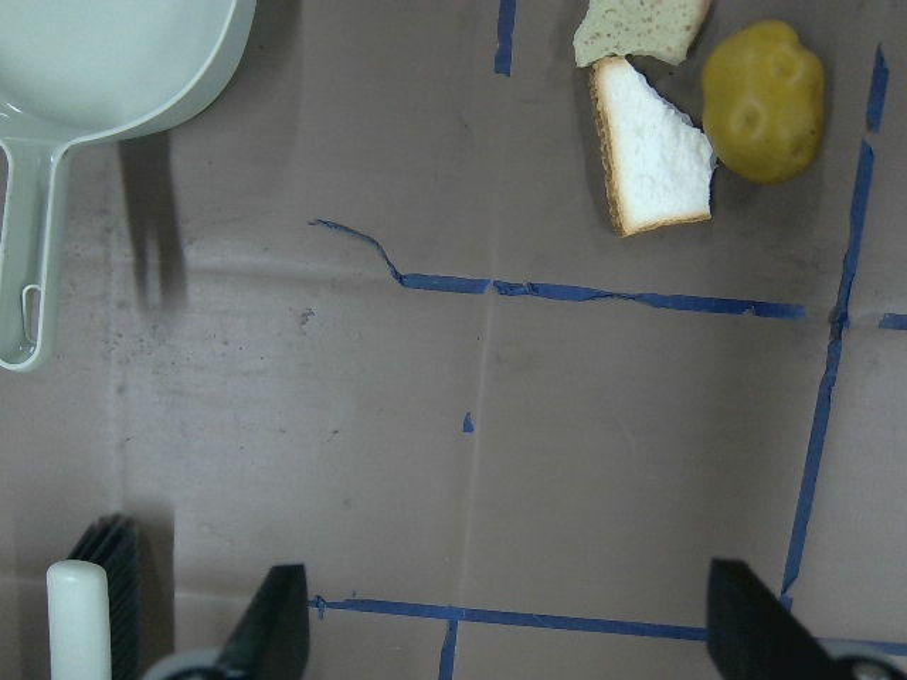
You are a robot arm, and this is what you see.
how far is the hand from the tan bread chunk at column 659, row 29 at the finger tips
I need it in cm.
Straight-line range from the fingertips to the tan bread chunk at column 659, row 29: 36.2 cm.
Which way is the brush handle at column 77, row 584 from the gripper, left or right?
Compared with the jaws, the brush handle at column 77, row 584 is off to the left.
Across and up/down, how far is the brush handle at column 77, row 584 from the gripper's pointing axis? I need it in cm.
The sideways and vertical offset from the gripper's axis to the brush handle at column 77, row 584 is 25.5 cm to the left and 12.7 cm down.
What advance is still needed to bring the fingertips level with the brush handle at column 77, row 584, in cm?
Counting only the direction the gripper points, the brush handle at column 77, row 584 is ahead of the jaw tips by 24.6 cm.
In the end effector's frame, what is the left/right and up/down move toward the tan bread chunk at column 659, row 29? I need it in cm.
In the gripper frame, pointing the fingers straight at the tan bread chunk at column 659, row 29 calls for a shift of 11.1 cm to the right and 21.9 cm up.
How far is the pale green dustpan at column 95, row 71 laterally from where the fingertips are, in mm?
Taken left-right from the claw, the pale green dustpan at column 95, row 71 is located 244 mm to the left.
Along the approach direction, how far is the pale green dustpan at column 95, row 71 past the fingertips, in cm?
The pale green dustpan at column 95, row 71 lies ahead of the gripper tips, along the gripper axis, by 28.4 cm.
